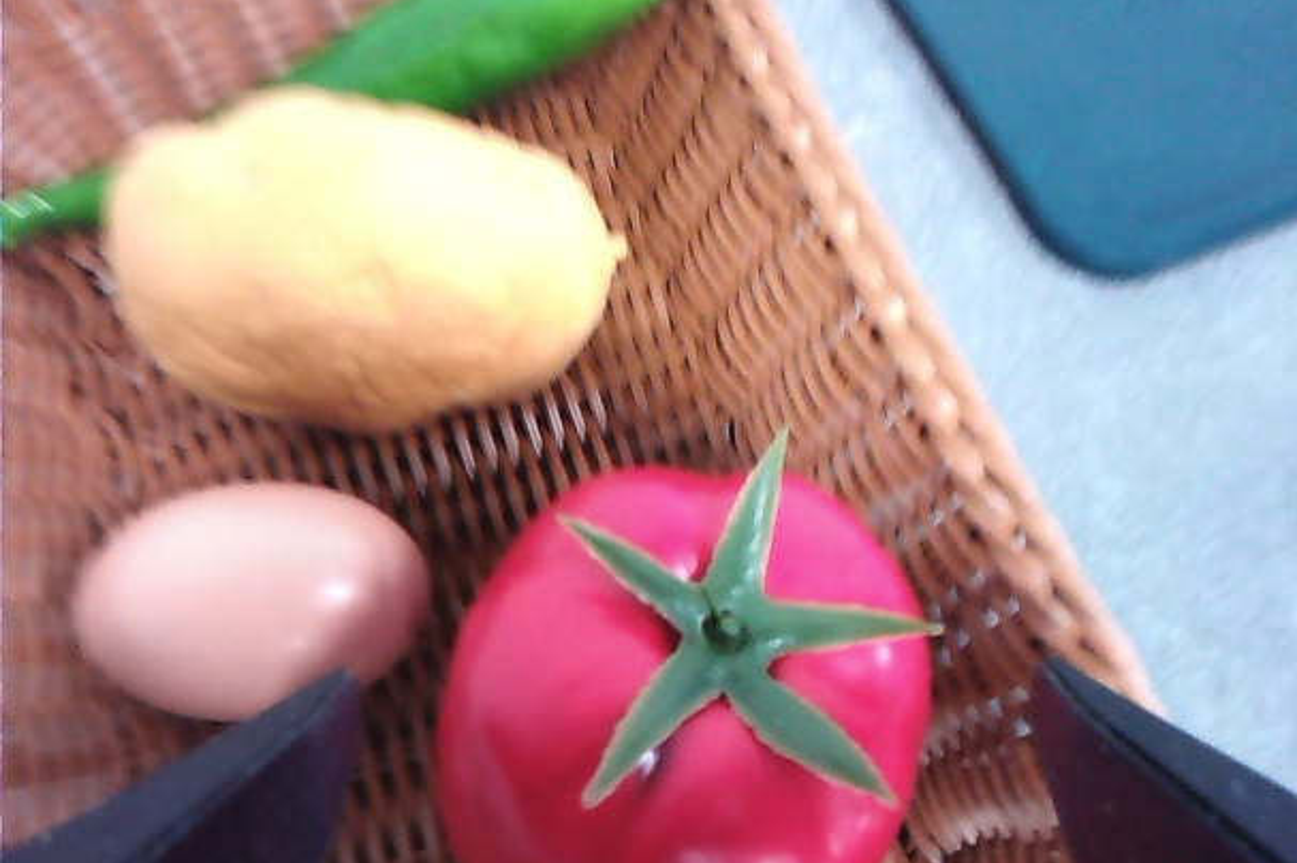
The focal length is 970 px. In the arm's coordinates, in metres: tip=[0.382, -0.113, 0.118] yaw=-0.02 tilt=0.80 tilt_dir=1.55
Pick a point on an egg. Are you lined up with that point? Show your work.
Egg: at (244, 597)
Spot straight below the gripper: (707, 710)
Error right in the picture ≈ -0.082 m
Error up in the picture ≈ 0.026 m
Picture right, in the arm's axes = (cos(yaw), sin(yaw)) = (cos(-0.02), sin(-0.02)) = (1.000, -0.020)
Picture up, in the arm's axes = (-sin(yaw), cos(yaw)) = (0.020, 1.000)
Move = error right · picture right + error up · picture up = -0.082 · (1.000, -0.020) + 0.026 · (0.020, 1.000) = (-0.081, 0.028) m
Target = tip + move = (0.382, -0.113) + (-0.081, 0.028) = (0.301, -0.085) m
Length of the move = √((-0.081)² + 0.028²) = 0.086 m
Lined up (within 0.02 m)? 0.086 ≥ 0.02, so no
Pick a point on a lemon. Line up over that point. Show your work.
Lemon: at (351, 265)
Spot straight below the gripper: (707, 710)
Error right in the picture ≈ -0.064 m
Error up in the picture ≈ 0.081 m
Picture right, in the arm's axes = (cos(yaw), sin(yaw)) = (cos(-0.02), sin(-0.02)) = (1.000, -0.020)
Picture up, in the arm's axes = (-sin(yaw), cos(yaw)) = (0.020, 1.000)
Move = error right · picture right + error up · picture up = -0.064 · (1.000, -0.020) + 0.081 · (0.020, 1.000) = (-0.062, 0.082) m
Target = tip + move = (0.382, -0.113) + (-0.062, 0.082) = (0.320, -0.031) m
Length of the move = √((-0.062)² + 0.082²) = 0.103 m
Lined up to begin with (within 0.02 m)? 0.103 ≥ 0.02, so no
